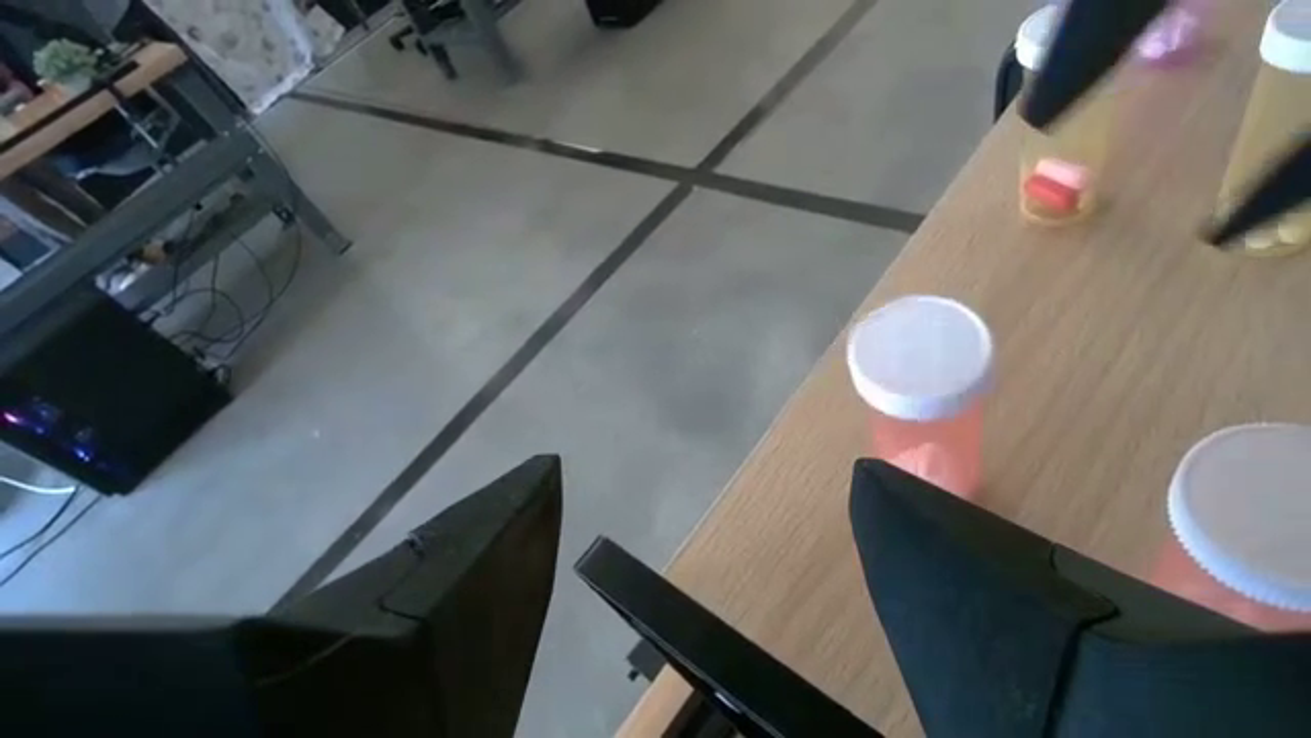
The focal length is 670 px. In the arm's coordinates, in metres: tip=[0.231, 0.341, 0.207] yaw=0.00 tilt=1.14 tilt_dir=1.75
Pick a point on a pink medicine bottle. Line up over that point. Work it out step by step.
Pink medicine bottle: at (922, 359)
Spot straight below the gripper: (813, 648)
Gap right in the image ≈ 0.040 m
Gap up in the image ≈ 0.036 m
Image right, in the arm's axes = (cos(yaw), sin(yaw)) = (cos(0.00), sin(0.00)) = (1.000, 0.000)
Image up, in the arm's axes = (-sin(yaw), cos(yaw)) = (0.000, 1.000)
Move = gap right × image right + gap up × image up = 0.040 × (1.000, 0.000) + 0.036 × (0.000, 1.000) = (0.040, 0.036) m
Goal = tip + move = (0.231, 0.341) + (0.040, 0.036) = (0.271, 0.377) m
Distance to move = √(0.040² + 0.036²) = 0.054 m
Already lined up (within 0.02 m)? 0.054 ≥ 0.02, so no
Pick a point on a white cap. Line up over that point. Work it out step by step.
White cap: at (1240, 484)
Spot straight below the gripper: (813, 648)
Gap right in the image ≈ 0.074 m
Gap up in the image ≈ -0.008 m (measured parallel to the ground, though from here the point appears above the landing spot)
Image right, in the arm's axes = (cos(yaw), sin(yaw)) = (cos(0.00), sin(0.00)) = (1.000, 0.000)
Image up, in the arm's axes = (-sin(yaw), cos(yaw)) = (0.000, 1.000)
Move = gap right × image right + gap up × image up = 0.074 × (1.000, 0.000) + (-0.008) × (0.000, 1.000) = (0.074, -0.008) m
Goal = tip + move = (0.231, 0.341) + (0.074, -0.008) = (0.305, 0.333) m
Distance to move = √(0.074² + (-0.008)²) = 0.074 m
Already lined up (within 0.02 m)? 0.074 ≥ 0.02, so no
